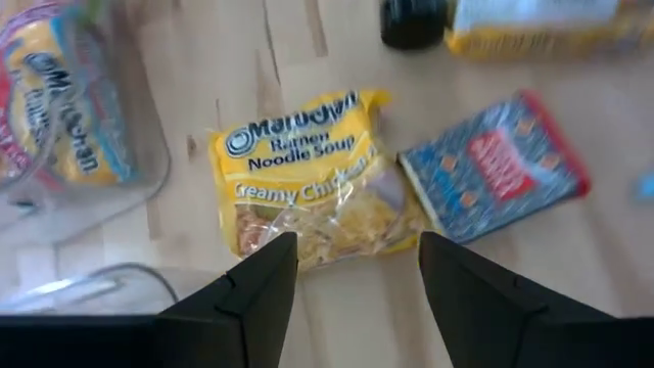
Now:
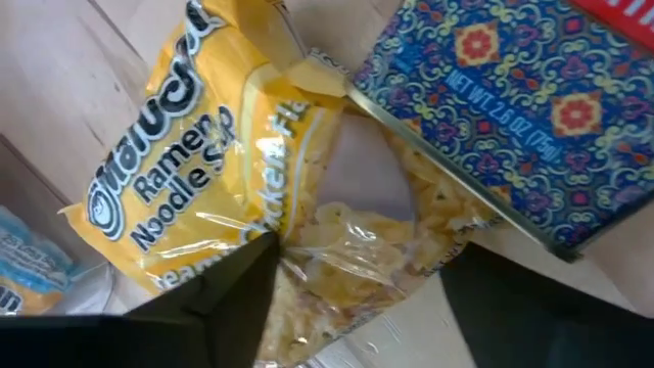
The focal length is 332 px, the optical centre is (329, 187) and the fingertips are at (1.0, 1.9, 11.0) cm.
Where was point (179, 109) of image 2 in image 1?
[315, 124]
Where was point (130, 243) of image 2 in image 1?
[244, 163]
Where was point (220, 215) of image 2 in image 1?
[300, 175]
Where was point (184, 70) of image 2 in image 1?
[327, 110]
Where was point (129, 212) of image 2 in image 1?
[257, 149]
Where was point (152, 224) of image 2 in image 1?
[266, 161]
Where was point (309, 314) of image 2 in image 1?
[318, 243]
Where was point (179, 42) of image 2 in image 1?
[336, 99]
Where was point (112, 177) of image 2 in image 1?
[260, 130]
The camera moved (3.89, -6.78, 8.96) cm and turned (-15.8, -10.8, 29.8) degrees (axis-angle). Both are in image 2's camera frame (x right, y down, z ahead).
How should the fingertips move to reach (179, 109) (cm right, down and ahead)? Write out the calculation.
In image 1: (315, 124)
Lens distortion: small
With the camera's turn undone = (315, 124) rotated by (15.8, 10.8, -29.8) degrees = (320, 26)
Disparity in x = 320 - 179 = 141 px
Pixels from centre = 320 - 329 = -9 px
Depth = (focal length * move right - pixels from centre * move ahead) / disparity = (332 * 3.89 - (-9) * 8.96) / 141 = (1291.48 - (-80.64)) / 141 = 1372.12 / 141 = 9.7 cm
Right of the camera = (x - centre x) * depth / focal length = (179 - 329) * 9.7 / 332 = -4.4 cm
Down from the camera = (y - centre y) * depth / focal length = (109 - 187) * 9.7 / 332 = -2.3 cm
Offset = (right, down, depth) - fingertips = (-4.4, -2.3, 9.7) - (1.0, 1.9, 11.0) = (-5.4, -4.2, -1.3) cm
Between the fingers? no
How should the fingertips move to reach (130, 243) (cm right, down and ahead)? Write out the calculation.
In image 1: (244, 163)
Lens distortion: small
With the camera's turn undone = (244, 163) rotated by (15.8, 10.8, -29.8) degrees = (280, 104)
Disparity in x = 280 - 130 = 150 px
Pixels from centre = 280 - 329 = -49 px
Depth = (focal length * move right - pixels from centre * move ahead) / disparity = (332 * 3.89 - (-49) * 8.96) / 150 = (1291.48 - (-439.04)) / 150 = 1730.52 / 150 = 11.5 cm
Right of the camera = (x - centre x) * depth / focal length = (130 - 329) * 11.5 / 332 = -6.9 cm
Down from the camera = (y - centre y) * depth / focal length = (243 - 187) * 11.5 / 332 = 1.9 cm
Offset = (right, down, depth) - fingertips = (-6.9, 1.9, 11.5) - (1.0, 1.9, 11.0) = (-7.9, 0.0, 0.5) cm
Between the fingers? no
